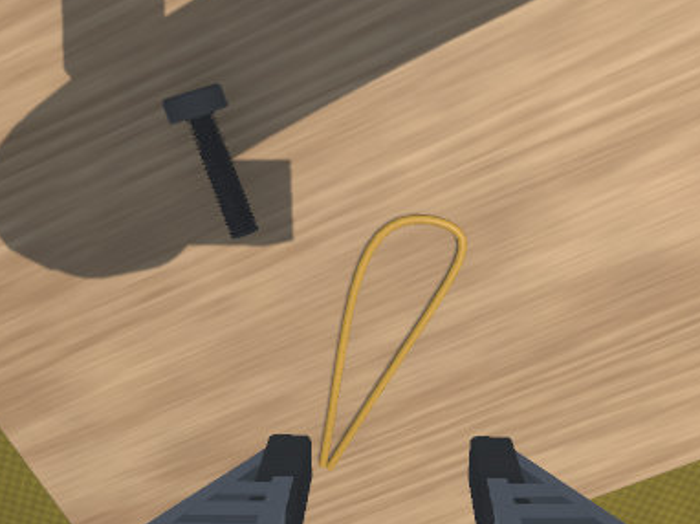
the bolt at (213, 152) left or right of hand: left
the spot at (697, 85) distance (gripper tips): 32.8 centimeters
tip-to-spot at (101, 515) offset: left: 19.1 centimeters, then down: 22.5 centimeters, then forward: 28.3 centimeters
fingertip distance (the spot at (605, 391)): 34.2 centimeters
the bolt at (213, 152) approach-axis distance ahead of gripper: 26.1 centimeters
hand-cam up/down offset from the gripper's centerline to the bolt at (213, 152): up: 1.2 centimeters
